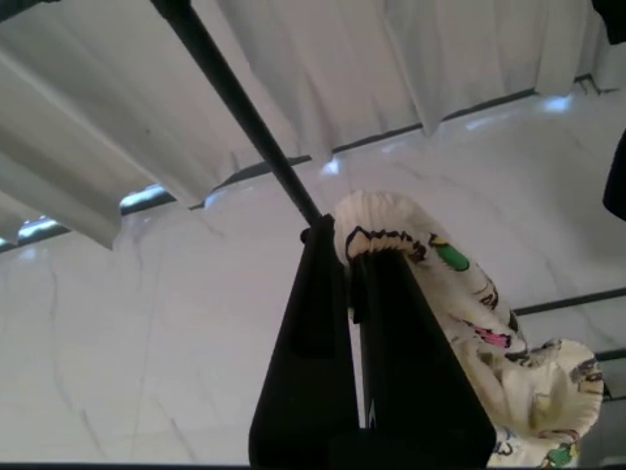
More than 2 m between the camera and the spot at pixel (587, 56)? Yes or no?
no

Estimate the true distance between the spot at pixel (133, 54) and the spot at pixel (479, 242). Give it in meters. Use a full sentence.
The real-world distance between the spot at pixel (133, 54) and the spot at pixel (479, 242) is approximately 1.12 m.

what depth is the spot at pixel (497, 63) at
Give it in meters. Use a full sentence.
Measured from the camera, the spot at pixel (497, 63) is 1.31 m away.

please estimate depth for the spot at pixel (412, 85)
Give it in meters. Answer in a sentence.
The distance between the camera and the spot at pixel (412, 85) comes out to 1.28 m.

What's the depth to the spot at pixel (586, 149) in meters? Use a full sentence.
Seen from the camera, the spot at pixel (586, 149) lies at a depth of 1.24 m.

